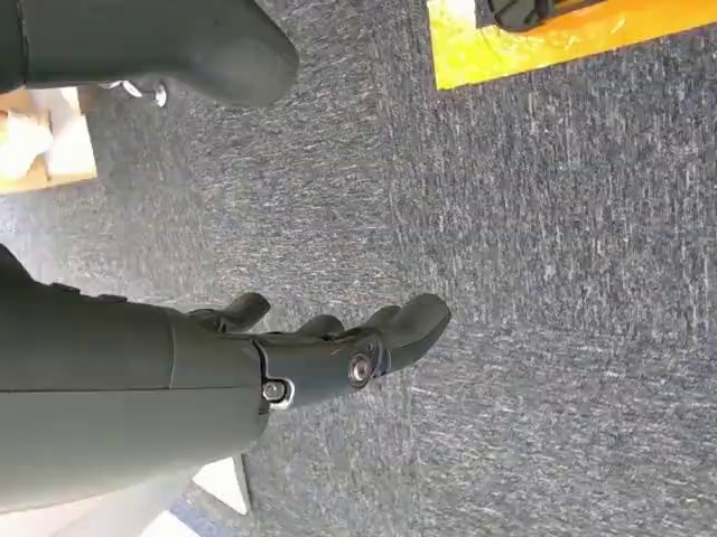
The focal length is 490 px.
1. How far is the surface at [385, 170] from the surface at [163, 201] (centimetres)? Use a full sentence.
Measured in 3D, the distance from the surface at [385, 170] to the surface at [163, 201] is 67.3 centimetres.
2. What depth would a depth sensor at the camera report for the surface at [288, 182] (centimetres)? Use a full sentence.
The distance between the lens and the surface at [288, 182] is 86.3 centimetres.
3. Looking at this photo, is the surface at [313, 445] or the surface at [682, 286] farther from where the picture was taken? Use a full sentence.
Of the surface at [313, 445] and the surface at [682, 286], the more distant from the viewpoint is the surface at [313, 445].
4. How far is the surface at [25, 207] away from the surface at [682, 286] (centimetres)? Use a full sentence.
From the surface at [25, 207] to the surface at [682, 286] it is 216.8 centimetres.
